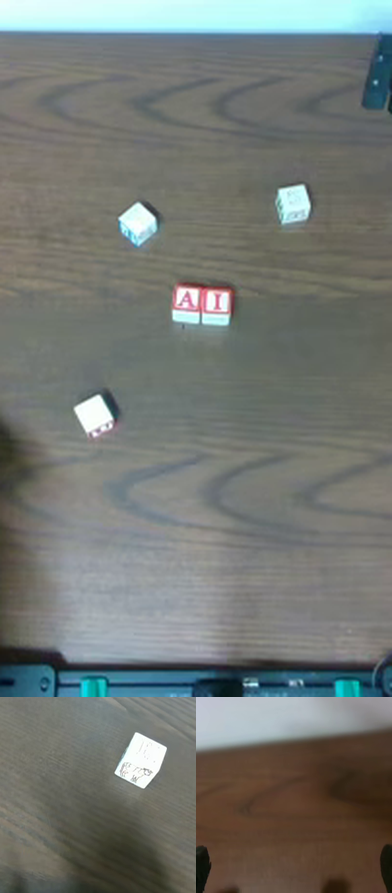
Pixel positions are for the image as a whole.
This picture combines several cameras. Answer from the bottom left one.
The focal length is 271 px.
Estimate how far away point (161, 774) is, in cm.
25.4
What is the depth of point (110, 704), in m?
0.288
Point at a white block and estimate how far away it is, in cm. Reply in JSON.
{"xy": [141, 760], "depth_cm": 21.7}
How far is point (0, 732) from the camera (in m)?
0.237
